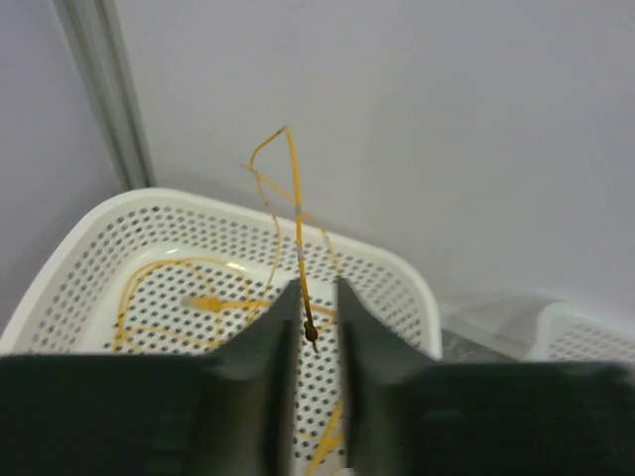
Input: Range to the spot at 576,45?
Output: 22.2 cm.
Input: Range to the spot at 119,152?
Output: 42.2 cm.
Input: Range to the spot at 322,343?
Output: 42.7 cm.
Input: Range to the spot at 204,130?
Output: 38.5 cm.
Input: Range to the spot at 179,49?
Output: 31.7 cm.
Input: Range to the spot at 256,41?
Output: 28.8 cm.
